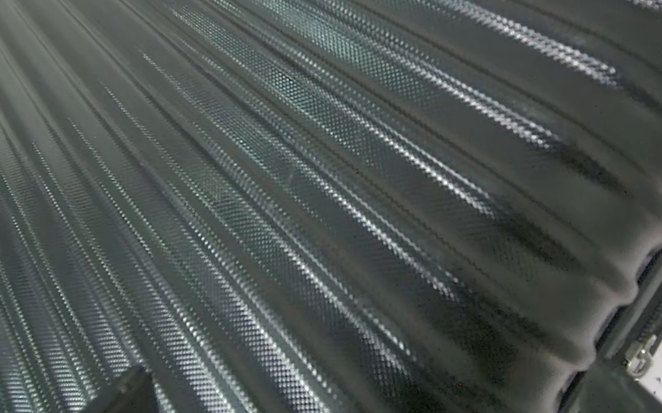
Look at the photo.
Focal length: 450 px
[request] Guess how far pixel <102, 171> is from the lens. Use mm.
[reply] 179 mm
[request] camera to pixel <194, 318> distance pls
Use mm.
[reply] 150 mm
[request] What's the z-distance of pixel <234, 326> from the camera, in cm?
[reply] 14.2 cm
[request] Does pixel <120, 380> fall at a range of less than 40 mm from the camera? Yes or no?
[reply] No
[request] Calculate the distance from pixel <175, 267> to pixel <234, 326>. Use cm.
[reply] 3.1 cm
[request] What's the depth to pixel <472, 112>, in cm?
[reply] 11.0 cm
